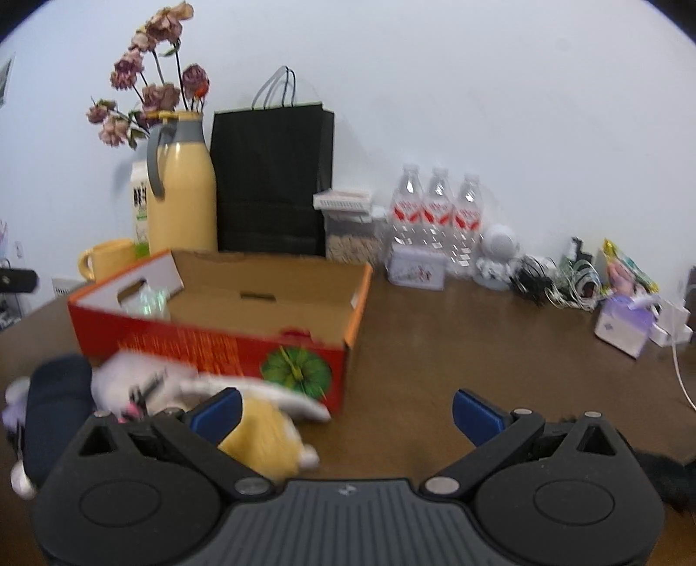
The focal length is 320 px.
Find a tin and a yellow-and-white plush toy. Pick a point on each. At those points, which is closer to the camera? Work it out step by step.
Tin: at (418, 270), depth: about 57.4 cm
Yellow-and-white plush toy: at (266, 429), depth: about 17.6 cm
Compare the depths: 17.6 < 57.4
Closer: yellow-and-white plush toy
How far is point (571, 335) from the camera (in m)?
0.441
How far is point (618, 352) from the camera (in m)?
0.396
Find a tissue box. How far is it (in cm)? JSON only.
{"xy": [622, 327], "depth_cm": 39.7}
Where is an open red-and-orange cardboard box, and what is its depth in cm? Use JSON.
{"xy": [209, 344], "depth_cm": 25.0}
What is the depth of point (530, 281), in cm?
59.3
